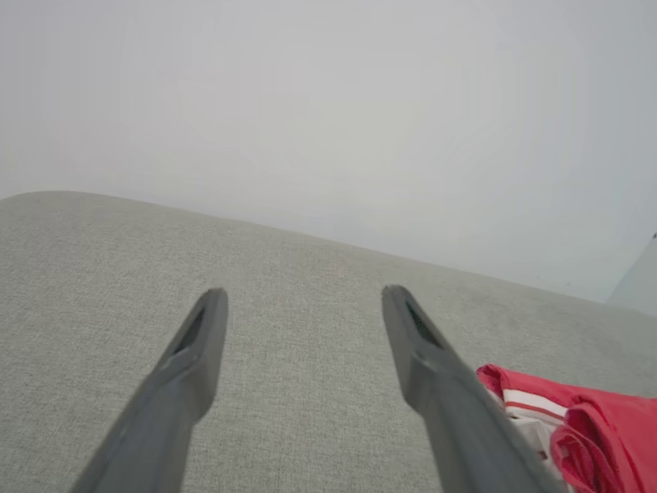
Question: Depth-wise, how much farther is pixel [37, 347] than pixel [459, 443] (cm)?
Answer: My estimate is 17.8 centimeters.

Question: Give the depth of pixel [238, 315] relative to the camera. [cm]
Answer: That's 31.8 centimeters.

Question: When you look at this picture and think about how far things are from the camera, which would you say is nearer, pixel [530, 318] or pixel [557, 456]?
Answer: Pretty sure it's pixel [557, 456].

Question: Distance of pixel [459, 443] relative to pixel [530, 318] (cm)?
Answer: 42.6 centimeters

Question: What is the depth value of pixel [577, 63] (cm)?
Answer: Close to 58.5 centimeters.

